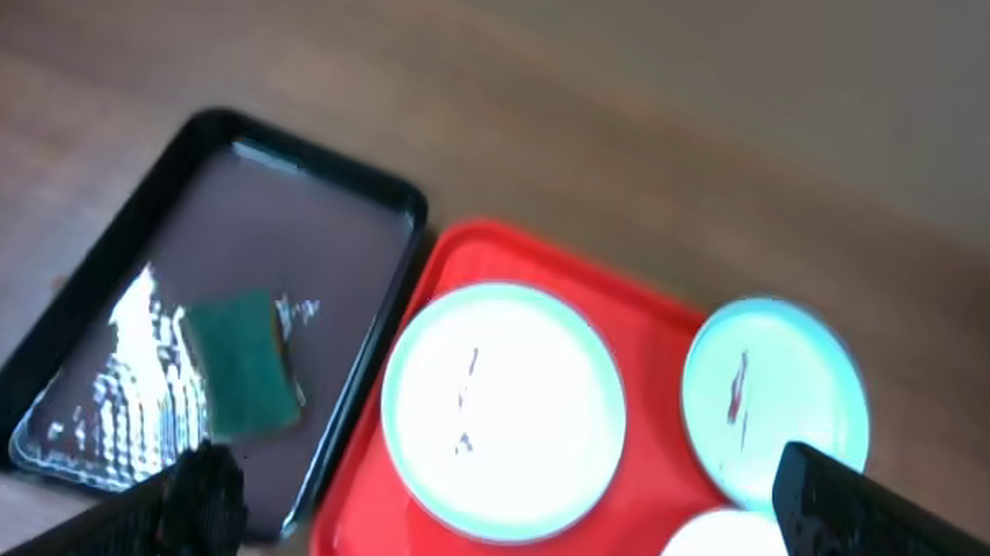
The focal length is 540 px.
### how far till the fingertips are even with the green sponge located at (245, 367)
21.2 cm

### What is the Euclidean distance from the gripper fingertips to the black tray located at (80, 314)?
36.8 cm

### Where does the green sponge located at (245, 367) sit laterally compared with the fingertips?
17.0 cm left

